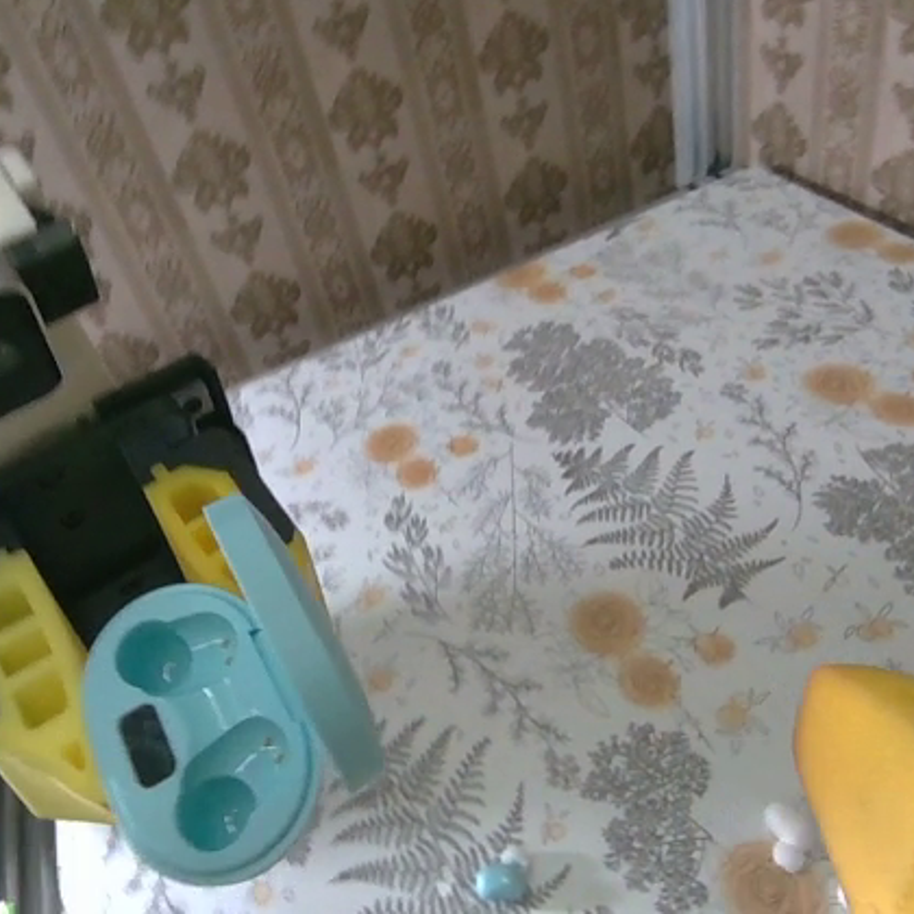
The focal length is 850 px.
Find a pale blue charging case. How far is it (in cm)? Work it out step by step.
Pixel: (216, 695)
Edges: (146, 595), (295, 838)
Apparent span = √((295 - 146)² + (838 - 595)²) = 285 px
True span ≈ 5.7 cm
Distance = focal length · true span / apparent span = 850 · 5.7 / 285 = 17.0 cm
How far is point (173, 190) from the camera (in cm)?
70.8
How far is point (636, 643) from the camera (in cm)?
45.6
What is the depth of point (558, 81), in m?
0.775
